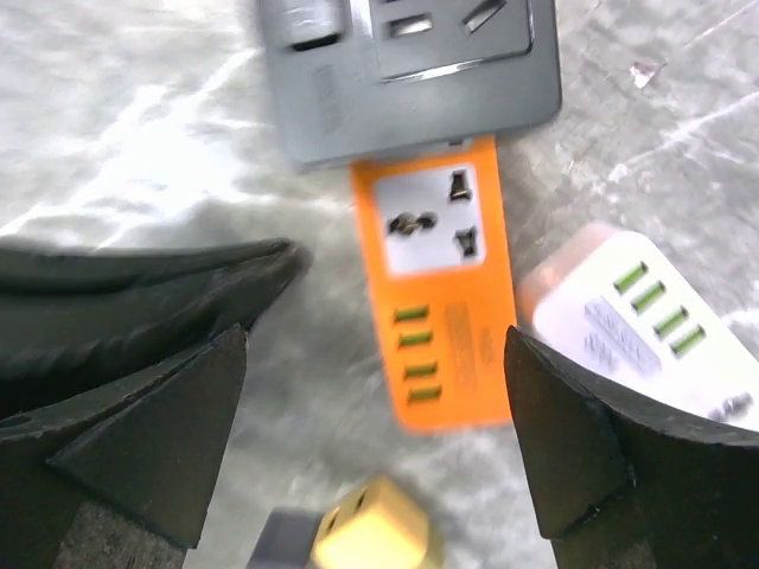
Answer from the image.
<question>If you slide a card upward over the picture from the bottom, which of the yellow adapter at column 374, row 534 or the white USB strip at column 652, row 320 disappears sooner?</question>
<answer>The yellow adapter.</answer>
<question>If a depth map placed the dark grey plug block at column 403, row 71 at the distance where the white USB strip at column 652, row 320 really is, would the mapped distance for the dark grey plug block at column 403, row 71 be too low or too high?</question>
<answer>Too high.</answer>
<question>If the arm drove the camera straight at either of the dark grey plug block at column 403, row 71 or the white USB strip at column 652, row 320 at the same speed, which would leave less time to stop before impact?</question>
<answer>The dark grey plug block.</answer>
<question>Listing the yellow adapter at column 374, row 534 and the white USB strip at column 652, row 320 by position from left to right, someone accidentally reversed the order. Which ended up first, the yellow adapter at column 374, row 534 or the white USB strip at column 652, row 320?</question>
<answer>The white USB strip.</answer>
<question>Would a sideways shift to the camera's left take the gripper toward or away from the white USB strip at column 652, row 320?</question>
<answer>Away from.</answer>
